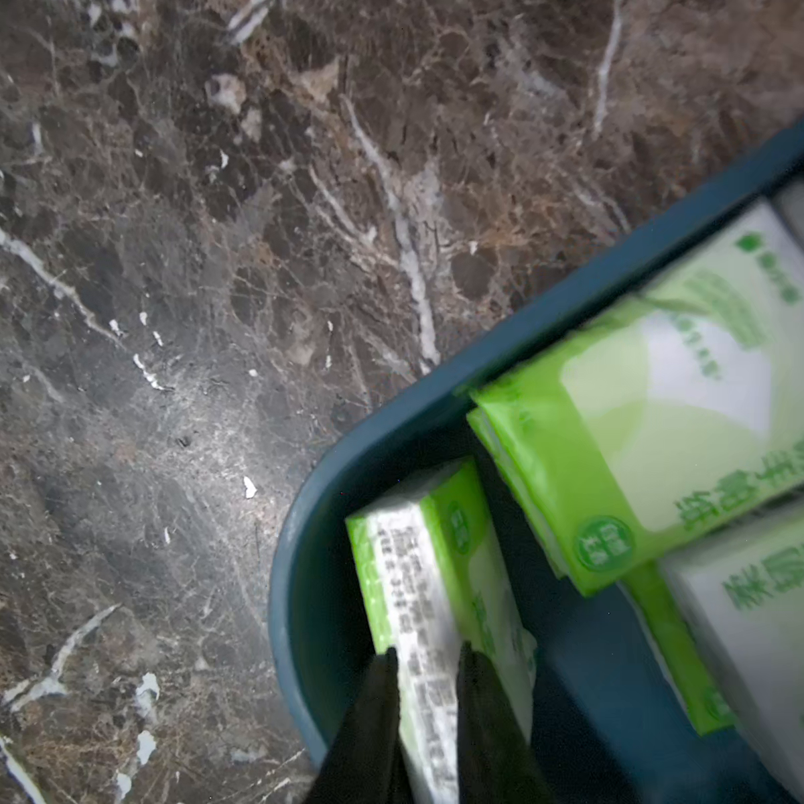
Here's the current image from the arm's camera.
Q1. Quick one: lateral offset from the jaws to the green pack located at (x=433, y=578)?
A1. Right: 0.2 centimetres.

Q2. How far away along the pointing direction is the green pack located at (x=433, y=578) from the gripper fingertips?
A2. 1.5 centimetres.

